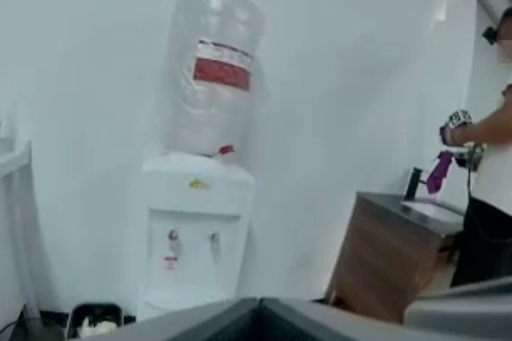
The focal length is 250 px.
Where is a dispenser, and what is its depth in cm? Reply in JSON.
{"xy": [196, 231], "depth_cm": 66.6}
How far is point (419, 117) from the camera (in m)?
1.212
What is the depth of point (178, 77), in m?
0.582
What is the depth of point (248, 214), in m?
0.667
